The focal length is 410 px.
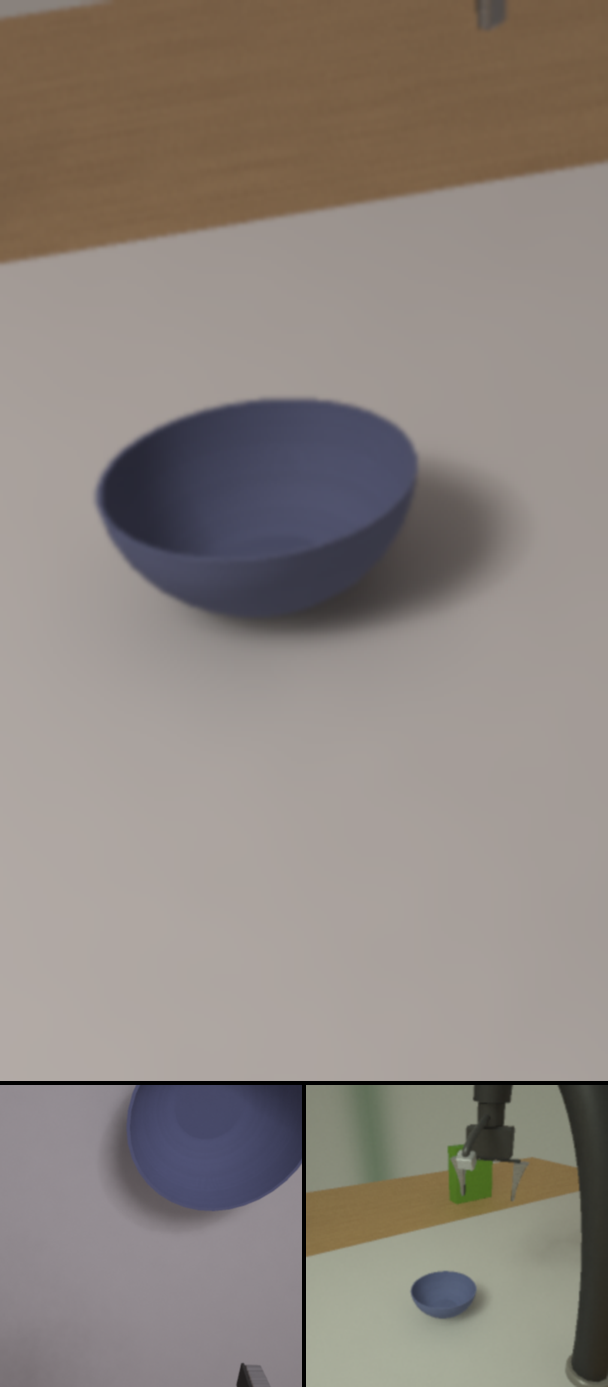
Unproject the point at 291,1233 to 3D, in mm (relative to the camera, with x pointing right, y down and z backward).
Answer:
(169, -3, -514)

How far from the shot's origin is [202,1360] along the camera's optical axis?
0.626m

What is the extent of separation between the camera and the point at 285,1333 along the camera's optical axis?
0.610 meters

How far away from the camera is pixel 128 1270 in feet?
1.708

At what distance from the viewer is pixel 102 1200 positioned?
46.3 cm

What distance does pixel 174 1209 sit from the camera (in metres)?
0.480

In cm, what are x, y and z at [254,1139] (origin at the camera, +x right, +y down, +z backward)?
(10.5, -9.8, -42.7)

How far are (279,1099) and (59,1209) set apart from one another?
0.254 m

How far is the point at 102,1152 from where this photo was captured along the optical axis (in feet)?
1.419

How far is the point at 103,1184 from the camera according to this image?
45.2 centimetres

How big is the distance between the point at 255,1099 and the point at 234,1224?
14.8 centimetres

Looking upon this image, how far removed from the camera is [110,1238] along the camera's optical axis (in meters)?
0.492

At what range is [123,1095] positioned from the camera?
0.402m

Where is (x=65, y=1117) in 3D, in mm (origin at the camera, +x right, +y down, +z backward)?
(-85, -119, -408)
